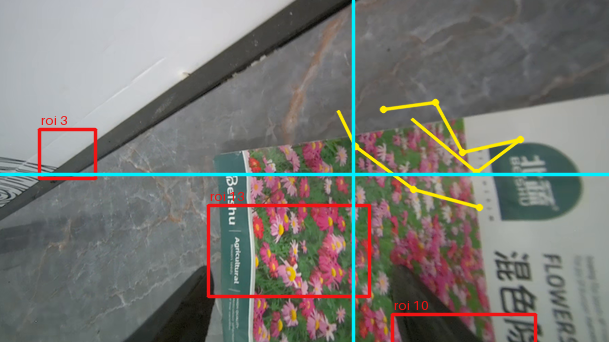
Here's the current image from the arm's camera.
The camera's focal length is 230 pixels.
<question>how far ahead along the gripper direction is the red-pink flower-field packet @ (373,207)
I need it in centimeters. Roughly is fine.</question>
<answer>2 centimetres.</answer>
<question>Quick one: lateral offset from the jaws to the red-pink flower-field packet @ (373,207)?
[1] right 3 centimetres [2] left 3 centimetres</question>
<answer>1</answer>
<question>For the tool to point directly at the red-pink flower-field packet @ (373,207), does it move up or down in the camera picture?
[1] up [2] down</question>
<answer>1</answer>
